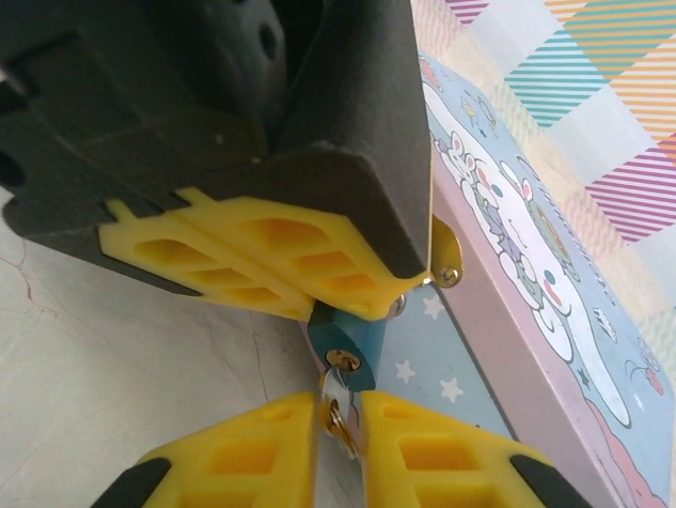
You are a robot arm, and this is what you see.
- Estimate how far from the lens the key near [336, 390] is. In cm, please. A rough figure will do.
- 10 centimetres.
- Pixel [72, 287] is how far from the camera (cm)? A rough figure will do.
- 14 centimetres.
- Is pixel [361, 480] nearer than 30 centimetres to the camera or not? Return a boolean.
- True
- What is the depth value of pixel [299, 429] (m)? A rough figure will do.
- 0.07 metres.
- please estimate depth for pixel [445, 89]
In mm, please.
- 177 millimetres.
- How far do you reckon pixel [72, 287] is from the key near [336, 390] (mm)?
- 98 millimetres.
